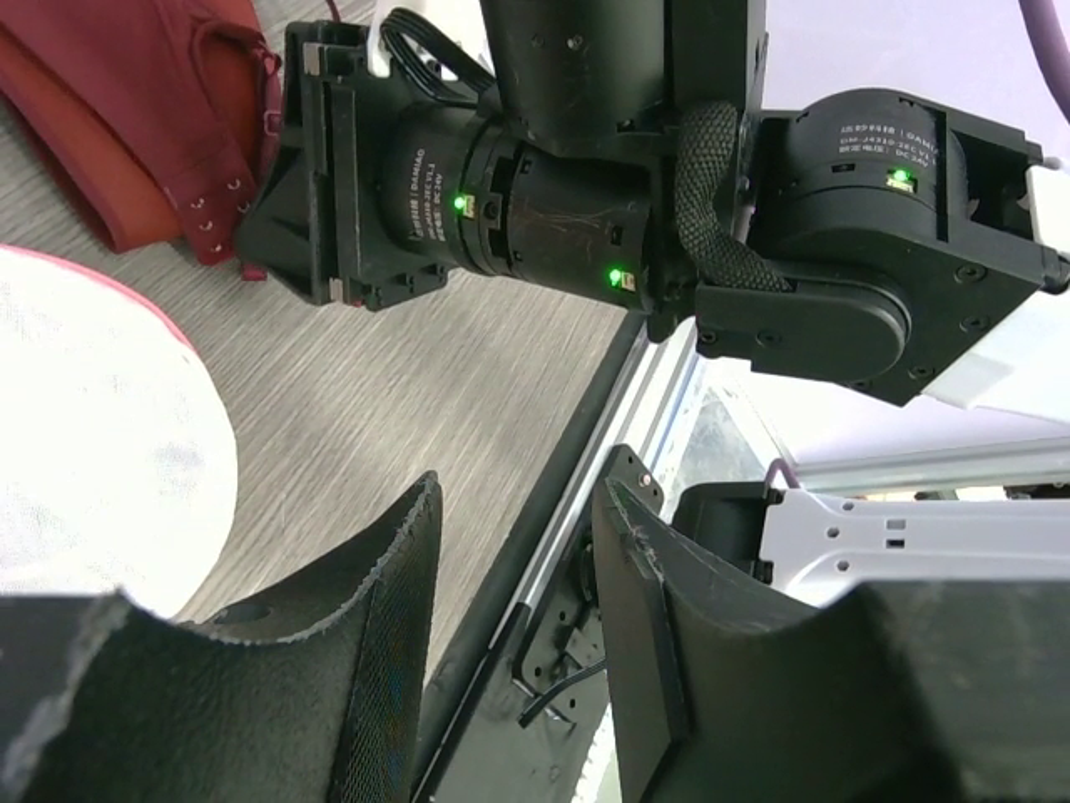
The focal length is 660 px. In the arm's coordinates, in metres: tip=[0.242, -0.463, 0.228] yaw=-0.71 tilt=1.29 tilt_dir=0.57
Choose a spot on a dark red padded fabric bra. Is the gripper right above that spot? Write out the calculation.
Dark red padded fabric bra: pixel (142, 101)
Where the gripper would land: (212, 541)
Error right in the image ≈ -0.063 m
Error up in the image ≈ 0.165 m
Image right, in the arm's axes = (cos(yaw), sin(yaw)) = (cos(-0.71), sin(-0.71)) = (0.758, -0.652)
Image up, in the arm's axes = (-sin(yaw), cos(yaw)) = (0.652, 0.758)
Move = error right × image right + error up × image up = -0.063 × (0.758, -0.652) + 0.165 × (0.652, 0.758) = (0.060, 0.166) m
New position = tip + move = (0.242, -0.463) + (0.060, 0.166) = (0.302, -0.297) m
Distance to move = √(0.060² + 0.166²) = 0.177 m
Lined up (within 0.02 m)? 0.177 ≥ 0.02, so no
